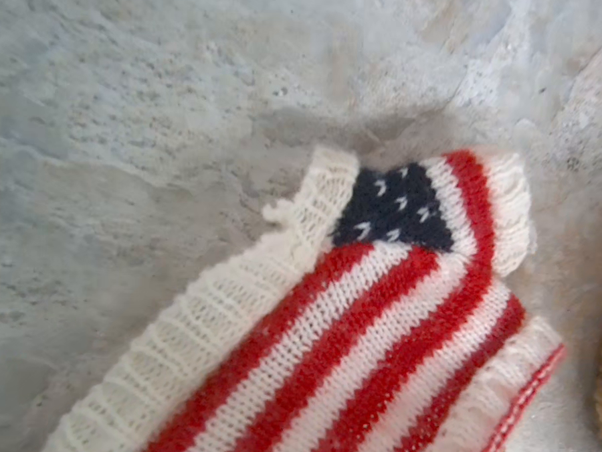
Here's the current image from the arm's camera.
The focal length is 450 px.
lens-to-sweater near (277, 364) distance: 4.4 inches.
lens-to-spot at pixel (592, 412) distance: 6.9 inches.
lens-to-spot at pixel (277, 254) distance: 4.5 inches.
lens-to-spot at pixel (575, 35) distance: 6.5 inches.
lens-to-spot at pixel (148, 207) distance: 4.9 inches.
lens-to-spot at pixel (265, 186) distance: 5.2 inches.
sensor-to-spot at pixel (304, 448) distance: 4.2 inches.
